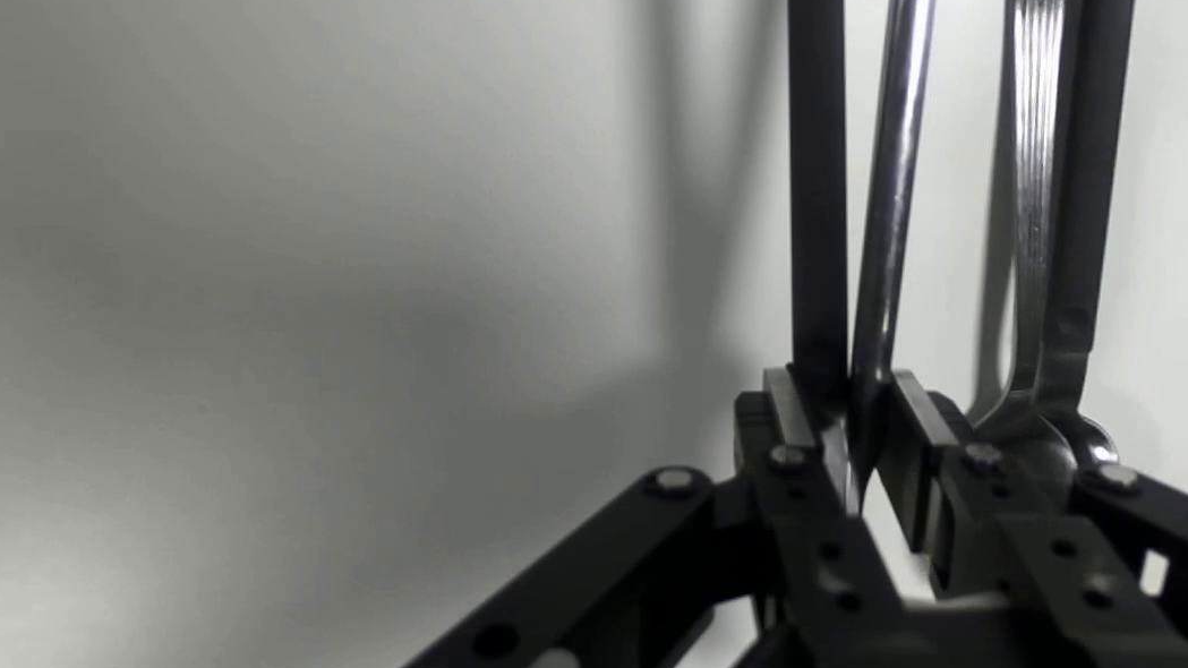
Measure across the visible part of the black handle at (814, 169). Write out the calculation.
Real size ≈ 1.1 cm
Opposite edges: (790, 169), (846, 169)
Apparent size = 846 - 790 = 56 px
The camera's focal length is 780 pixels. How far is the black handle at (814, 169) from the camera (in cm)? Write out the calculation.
Distance = focal length · real size / apparent size = 780 · 1.1 / 56 = 15.3 cm
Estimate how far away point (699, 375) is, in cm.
22.0
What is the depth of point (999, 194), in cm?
20.5
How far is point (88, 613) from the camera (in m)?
0.24
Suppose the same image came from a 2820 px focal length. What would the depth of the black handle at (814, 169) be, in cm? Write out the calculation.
Distance = focal length · real size / apparent size = 2820 · 1.1 / 56 = 55.4 cm
